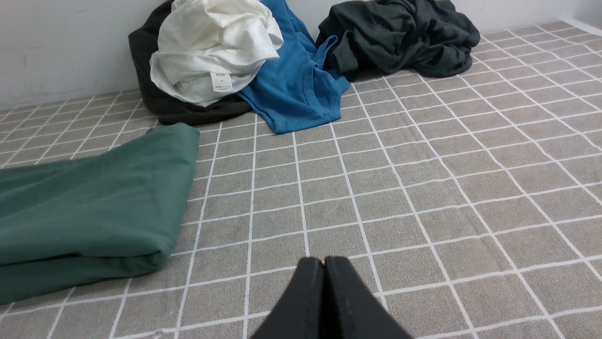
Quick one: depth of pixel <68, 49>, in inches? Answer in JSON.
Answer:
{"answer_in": 30}
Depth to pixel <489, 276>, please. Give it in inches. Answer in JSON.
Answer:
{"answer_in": 12}
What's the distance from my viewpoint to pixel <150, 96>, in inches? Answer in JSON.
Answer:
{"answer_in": 26}
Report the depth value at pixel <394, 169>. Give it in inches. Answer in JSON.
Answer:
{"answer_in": 17}
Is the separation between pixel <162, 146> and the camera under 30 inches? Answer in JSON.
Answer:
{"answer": true}
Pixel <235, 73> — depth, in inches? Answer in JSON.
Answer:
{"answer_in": 23}
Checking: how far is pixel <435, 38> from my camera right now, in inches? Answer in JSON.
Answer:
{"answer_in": 26}
